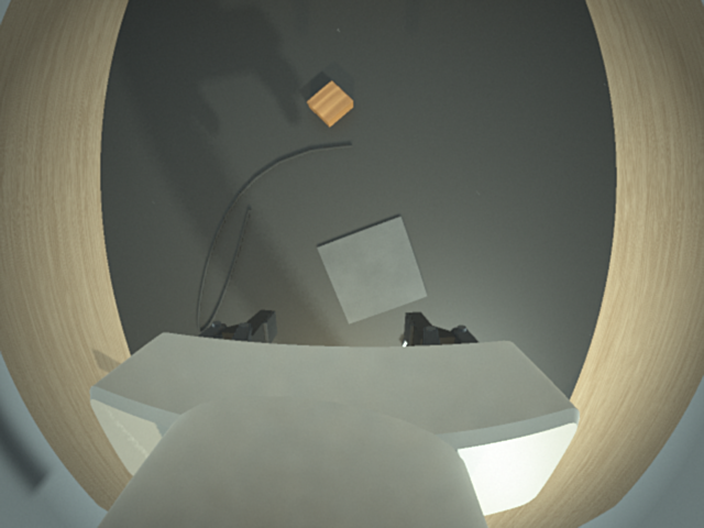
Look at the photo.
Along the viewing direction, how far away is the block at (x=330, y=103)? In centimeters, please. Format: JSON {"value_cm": 23.5}
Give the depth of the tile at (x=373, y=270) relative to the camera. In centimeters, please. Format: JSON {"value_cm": 28.8}
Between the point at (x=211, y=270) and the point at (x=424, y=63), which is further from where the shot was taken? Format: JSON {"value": "point at (x=211, y=270)"}
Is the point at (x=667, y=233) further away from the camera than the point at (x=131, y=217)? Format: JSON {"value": true}
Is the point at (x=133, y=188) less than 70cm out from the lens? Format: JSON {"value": true}
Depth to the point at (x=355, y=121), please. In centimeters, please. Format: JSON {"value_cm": 25.6}
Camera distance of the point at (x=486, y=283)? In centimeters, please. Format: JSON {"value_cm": 29.2}
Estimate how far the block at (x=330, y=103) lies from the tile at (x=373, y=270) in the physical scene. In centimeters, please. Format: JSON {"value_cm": 16.9}
